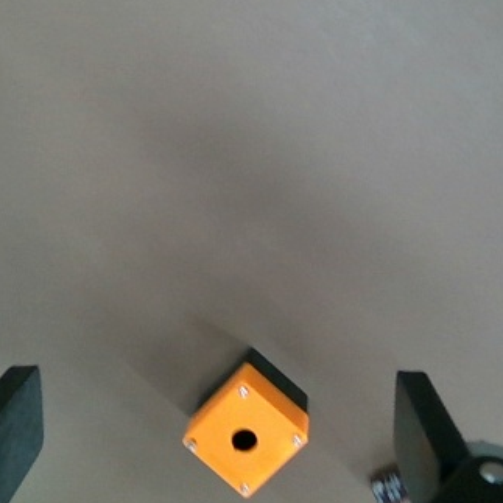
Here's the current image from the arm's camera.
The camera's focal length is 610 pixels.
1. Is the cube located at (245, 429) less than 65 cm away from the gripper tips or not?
Yes.
